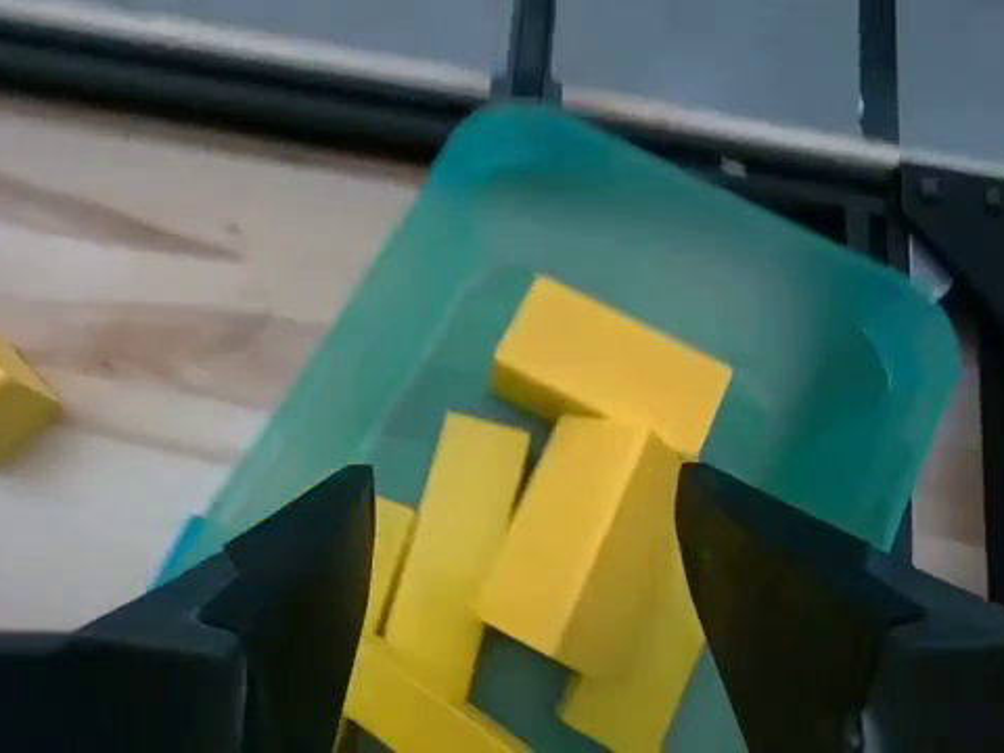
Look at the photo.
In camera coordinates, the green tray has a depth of nineteen centimetres.
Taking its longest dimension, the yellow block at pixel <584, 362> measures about six centimetres.
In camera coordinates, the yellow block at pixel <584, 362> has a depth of eighteen centimetres.
